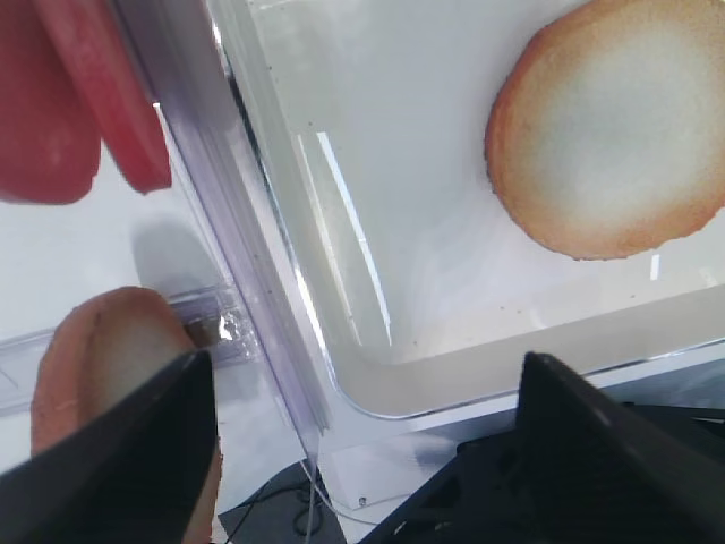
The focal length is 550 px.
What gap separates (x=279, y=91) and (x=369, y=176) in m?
0.04

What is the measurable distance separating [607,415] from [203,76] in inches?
6.26

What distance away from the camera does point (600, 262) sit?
0.23 meters

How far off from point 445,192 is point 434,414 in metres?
0.09

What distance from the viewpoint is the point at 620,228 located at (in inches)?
8.29

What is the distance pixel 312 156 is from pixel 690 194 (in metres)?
0.14

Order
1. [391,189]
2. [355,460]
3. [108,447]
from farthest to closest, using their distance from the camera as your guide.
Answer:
[355,460] > [391,189] > [108,447]

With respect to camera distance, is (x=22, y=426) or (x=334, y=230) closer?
(x=334, y=230)

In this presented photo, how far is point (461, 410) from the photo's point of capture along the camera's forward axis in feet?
0.78

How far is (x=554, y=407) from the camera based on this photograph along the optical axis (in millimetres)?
100

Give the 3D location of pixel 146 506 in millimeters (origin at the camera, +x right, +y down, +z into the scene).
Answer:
(-34, 40, 87)

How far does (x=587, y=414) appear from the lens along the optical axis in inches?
3.52

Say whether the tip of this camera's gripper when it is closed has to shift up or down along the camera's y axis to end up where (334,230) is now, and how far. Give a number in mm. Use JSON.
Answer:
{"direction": "up", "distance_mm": 34}

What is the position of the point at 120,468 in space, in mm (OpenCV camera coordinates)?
(-34, 31, 78)

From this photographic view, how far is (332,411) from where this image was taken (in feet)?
0.86

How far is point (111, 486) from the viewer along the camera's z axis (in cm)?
7.5

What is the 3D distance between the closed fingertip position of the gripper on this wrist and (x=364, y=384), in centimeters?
12.3

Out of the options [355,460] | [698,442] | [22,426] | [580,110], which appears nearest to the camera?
[580,110]

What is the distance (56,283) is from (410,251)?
0.459 ft

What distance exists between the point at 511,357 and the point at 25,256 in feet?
0.66

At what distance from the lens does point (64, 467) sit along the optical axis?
7.4cm

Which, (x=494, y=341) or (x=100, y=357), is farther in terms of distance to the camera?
(x=494, y=341)

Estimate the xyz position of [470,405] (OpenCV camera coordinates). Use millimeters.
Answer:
(45, 66, 233)

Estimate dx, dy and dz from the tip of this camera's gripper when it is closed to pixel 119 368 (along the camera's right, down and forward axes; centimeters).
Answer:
(-7.3, 0.8, 4.4)

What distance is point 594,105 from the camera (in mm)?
191

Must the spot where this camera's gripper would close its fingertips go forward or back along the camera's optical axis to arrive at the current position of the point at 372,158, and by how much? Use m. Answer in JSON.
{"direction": "forward", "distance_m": 0.084}

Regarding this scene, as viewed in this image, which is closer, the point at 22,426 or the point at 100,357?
the point at 100,357
